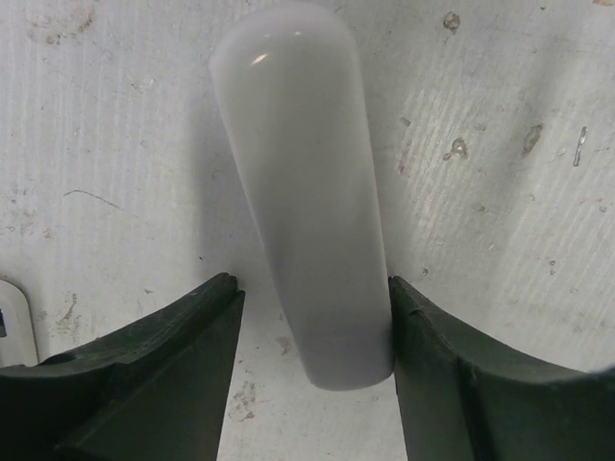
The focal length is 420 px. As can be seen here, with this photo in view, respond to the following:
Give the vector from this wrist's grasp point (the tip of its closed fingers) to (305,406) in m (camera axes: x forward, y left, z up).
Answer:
(0.024, 0.002, -0.055)

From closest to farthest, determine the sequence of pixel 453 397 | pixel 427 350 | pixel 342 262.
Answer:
pixel 453 397 → pixel 427 350 → pixel 342 262

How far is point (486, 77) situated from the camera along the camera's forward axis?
12.4 cm

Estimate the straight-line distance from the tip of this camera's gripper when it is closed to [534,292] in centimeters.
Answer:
8.3

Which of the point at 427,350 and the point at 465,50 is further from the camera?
the point at 465,50

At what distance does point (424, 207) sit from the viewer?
140 mm

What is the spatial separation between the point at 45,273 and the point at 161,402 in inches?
4.00

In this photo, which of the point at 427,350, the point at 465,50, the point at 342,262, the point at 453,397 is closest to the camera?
the point at 453,397

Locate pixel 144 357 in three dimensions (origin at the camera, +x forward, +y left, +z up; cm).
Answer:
(7.5, 2.9, -2.3)

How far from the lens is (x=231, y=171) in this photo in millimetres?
138

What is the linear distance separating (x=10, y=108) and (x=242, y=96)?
75 millimetres

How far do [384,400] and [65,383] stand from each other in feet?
0.472

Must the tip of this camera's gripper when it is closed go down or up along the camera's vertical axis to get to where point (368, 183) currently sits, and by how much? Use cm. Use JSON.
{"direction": "up", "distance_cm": 3.4}

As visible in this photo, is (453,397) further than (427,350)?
No

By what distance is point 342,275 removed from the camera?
0.144m

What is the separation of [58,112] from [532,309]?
17.8 cm

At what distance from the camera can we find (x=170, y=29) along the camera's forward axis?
0.403ft

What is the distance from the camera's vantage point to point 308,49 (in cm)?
11.8

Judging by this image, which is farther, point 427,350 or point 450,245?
point 450,245

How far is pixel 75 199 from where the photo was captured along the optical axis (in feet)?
0.470

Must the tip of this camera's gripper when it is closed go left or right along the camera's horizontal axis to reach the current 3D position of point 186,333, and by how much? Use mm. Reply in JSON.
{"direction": "left", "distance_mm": 29}

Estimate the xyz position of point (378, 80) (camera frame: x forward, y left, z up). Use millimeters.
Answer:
(126, -22, 46)

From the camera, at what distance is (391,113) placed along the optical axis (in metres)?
0.129

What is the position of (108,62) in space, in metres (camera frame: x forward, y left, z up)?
(0.127, 0.060, 0.050)

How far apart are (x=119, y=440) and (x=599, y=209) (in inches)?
6.07

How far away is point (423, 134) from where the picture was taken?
0.131m
